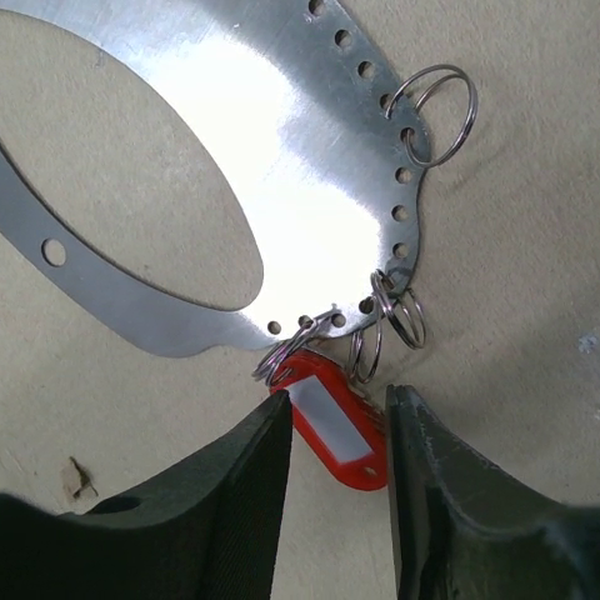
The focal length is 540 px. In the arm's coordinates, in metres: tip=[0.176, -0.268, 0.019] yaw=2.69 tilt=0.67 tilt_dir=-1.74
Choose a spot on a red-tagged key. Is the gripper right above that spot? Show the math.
Red-tagged key: at (338, 421)
Where the gripper would land: (350, 386)
Gap right in the picture ≈ -0.004 m
Gap up in the picture ≈ -0.011 m
Picture right, in the arm's axes = (cos(yaw), sin(yaw)) = (cos(2.69), sin(2.69)) = (-0.900, 0.436)
Picture up, in the arm's axes = (-sin(yaw), cos(yaw)) = (-0.436, -0.900)
Move = gap right * picture right + gap up * picture up = -0.004 * (-0.900, 0.436) + (-0.011) * (-0.436, -0.900) = (0.008, 0.008) m
New position = tip + move = (0.176, -0.268) + (0.008, 0.008) = (0.184, -0.260) m
Length of the move = sqrt(0.008^2 + 0.008^2) = 0.011 m
Lined up (within 0.02 m)? 0.011 < 0.02, so yes
